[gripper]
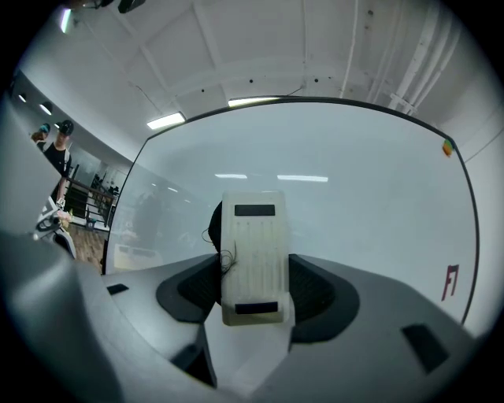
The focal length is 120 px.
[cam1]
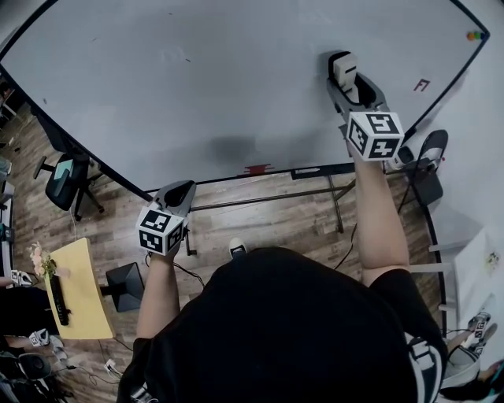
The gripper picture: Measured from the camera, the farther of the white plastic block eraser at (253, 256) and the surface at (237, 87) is the surface at (237, 87).
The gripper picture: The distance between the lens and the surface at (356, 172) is 5.0 inches.
